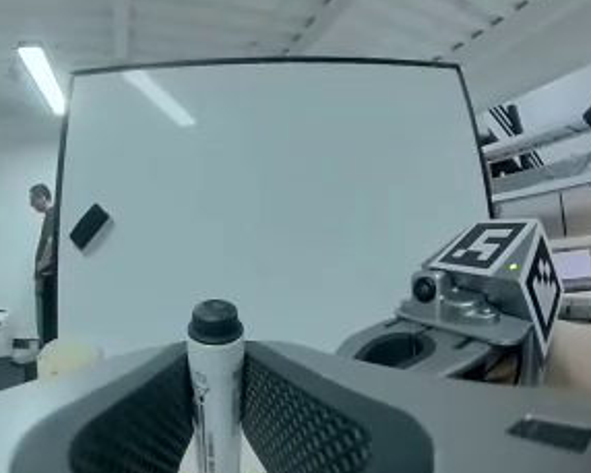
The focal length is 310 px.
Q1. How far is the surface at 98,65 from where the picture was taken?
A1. Depth: 2232 mm.

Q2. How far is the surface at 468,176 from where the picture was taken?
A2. Depth: 862 mm.

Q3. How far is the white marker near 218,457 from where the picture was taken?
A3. Depth: 112 mm.

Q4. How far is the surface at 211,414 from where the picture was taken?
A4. Depth: 104 mm.

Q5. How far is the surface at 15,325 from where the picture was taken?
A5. Depth: 2549 mm.

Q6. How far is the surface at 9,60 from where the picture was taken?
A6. Depth: 1780 mm.

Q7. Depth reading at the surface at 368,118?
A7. Somewhere near 805 mm.

